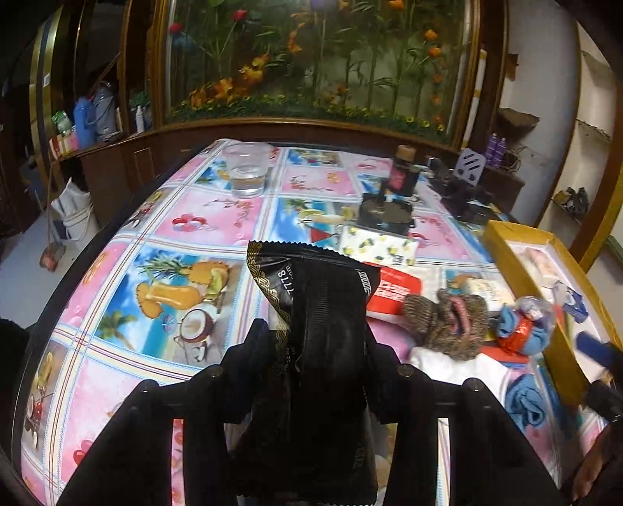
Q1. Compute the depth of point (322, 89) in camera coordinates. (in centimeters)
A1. 106.7 cm

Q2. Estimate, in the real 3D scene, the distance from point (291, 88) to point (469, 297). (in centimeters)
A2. 134.1 cm

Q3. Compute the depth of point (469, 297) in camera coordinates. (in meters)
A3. 0.160 m

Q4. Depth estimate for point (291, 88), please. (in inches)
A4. 41.5 in

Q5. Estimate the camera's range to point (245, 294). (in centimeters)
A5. 21.5 cm

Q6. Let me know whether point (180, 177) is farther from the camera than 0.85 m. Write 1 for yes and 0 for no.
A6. 0

